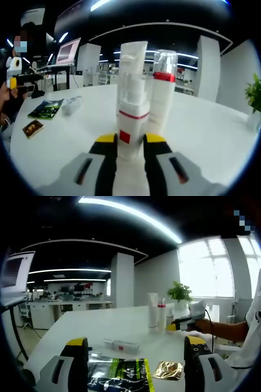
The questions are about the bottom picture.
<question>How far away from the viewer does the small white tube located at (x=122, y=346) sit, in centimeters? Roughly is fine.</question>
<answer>23 centimeters or so.</answer>
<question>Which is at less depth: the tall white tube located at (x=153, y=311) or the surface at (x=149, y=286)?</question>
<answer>That would be the tall white tube located at (x=153, y=311).</answer>
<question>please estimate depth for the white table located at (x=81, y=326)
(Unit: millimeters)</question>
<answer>395 millimeters, roughly.</answer>
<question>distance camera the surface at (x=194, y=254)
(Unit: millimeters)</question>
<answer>Depth: 1881 millimeters.</answer>
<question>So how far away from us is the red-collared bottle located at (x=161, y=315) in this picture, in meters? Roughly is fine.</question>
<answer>Close to 0.39 meters.</answer>
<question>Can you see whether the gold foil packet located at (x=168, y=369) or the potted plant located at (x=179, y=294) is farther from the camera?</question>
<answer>The potted plant is farther.</answer>
